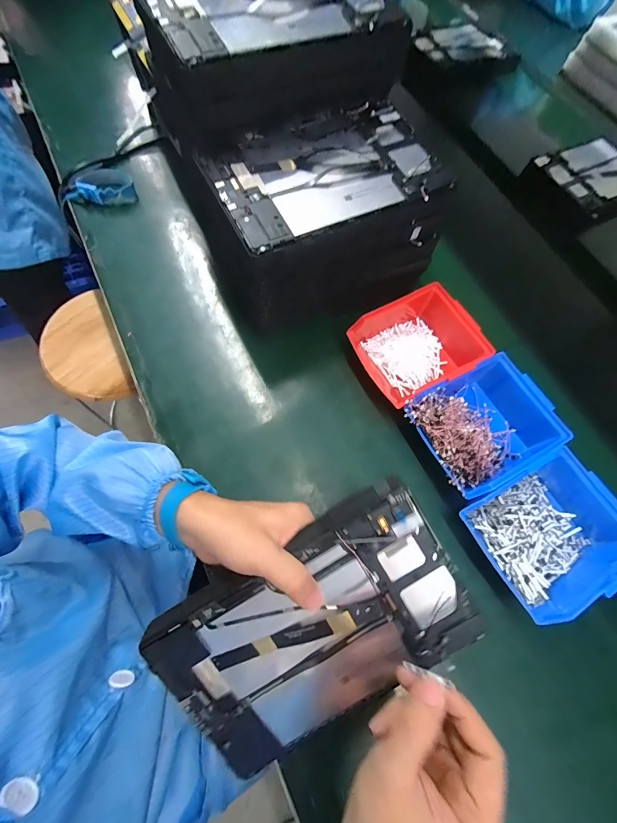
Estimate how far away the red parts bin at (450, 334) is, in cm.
43.6
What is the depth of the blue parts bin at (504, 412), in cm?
40.0
